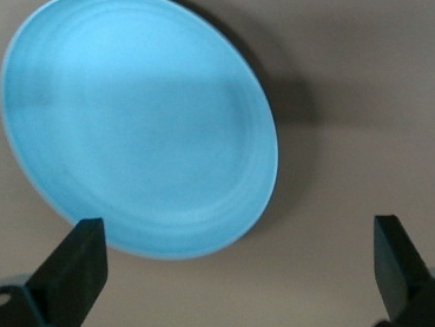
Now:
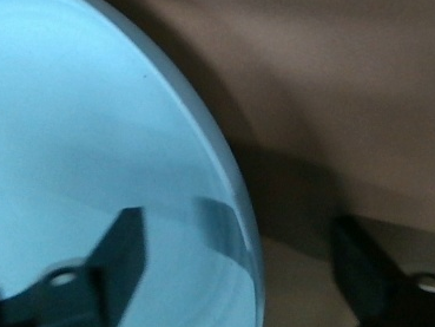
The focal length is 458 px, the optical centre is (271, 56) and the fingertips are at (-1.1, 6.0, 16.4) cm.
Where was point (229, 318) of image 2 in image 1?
[256, 167]
